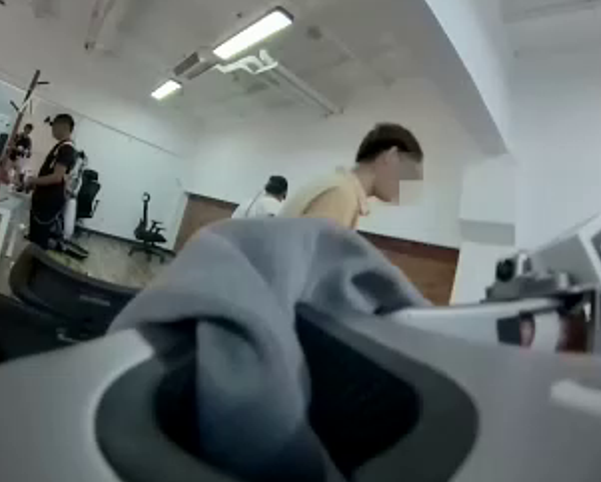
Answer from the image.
1. Let me know the depth of the surface at column 280, row 117. I need it in m.
4.31 m.
2. Please report the distance between the lens and the surface at column 6, row 125. I need it in m.
Somewhere near 4.20 m.
3. Work out which of the surface at column 180, row 219 and the surface at column 6, row 313 is closer to the camera.
The surface at column 6, row 313, it seems.
4. Find how much deeper the surface at column 318, row 157 is than the surface at column 374, row 59 in this image. I need it in m.
0.83 m farther.
5. Taking depth into account, what's the distance between the surface at column 180, row 219 and the surface at column 218, row 39, in m?
roughly 4.15 m
6. depth of the surface at column 218, row 39
I need it in m.
Somewhere near 3.23 m.
